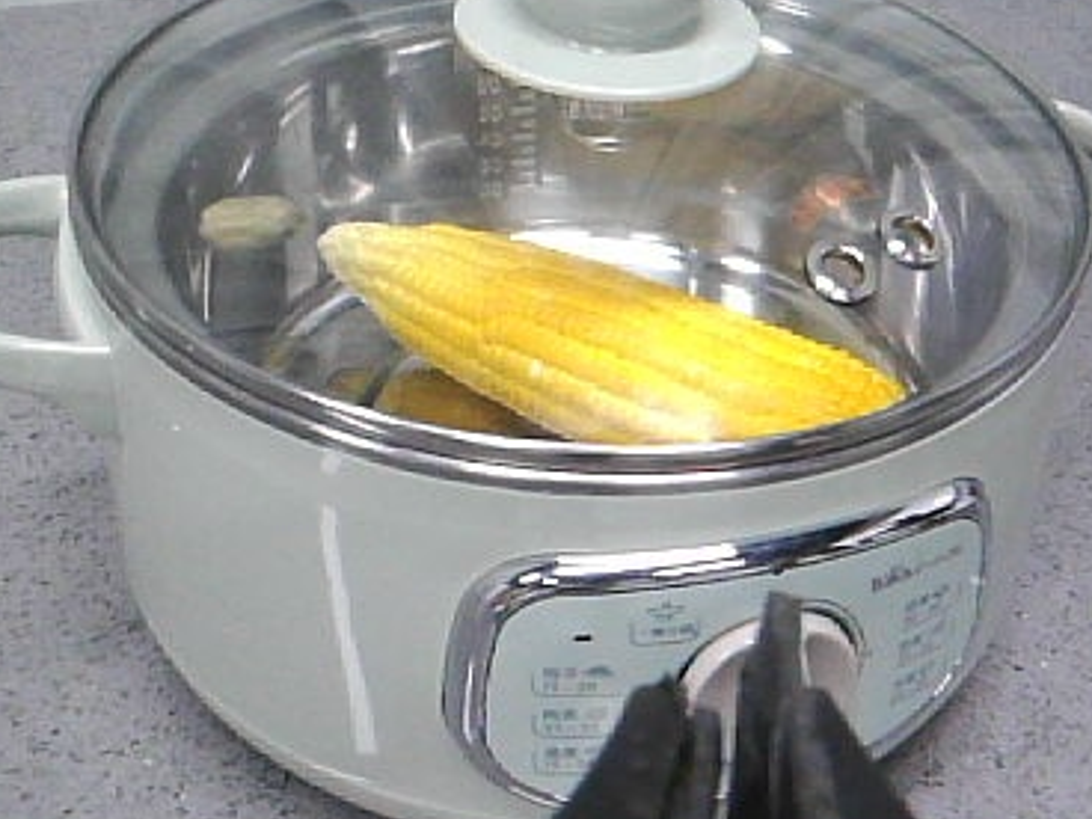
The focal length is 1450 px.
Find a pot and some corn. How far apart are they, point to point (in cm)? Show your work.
Pot: pixel (425, 600), depth ≈ 28.0 cm
Corn: pixel (603, 354), depth ≈ 36.4 cm
Difference across the image ≈ 5.9 cm
Depth difference = 36.4 - 28.0 = 8.4 cm
Distance = √(difference across the image² + depth difference²) = √(5.9² + 8.4²) = 10.3 cm
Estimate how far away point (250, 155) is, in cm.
37.8
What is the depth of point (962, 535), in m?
0.30
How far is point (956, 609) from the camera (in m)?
0.32
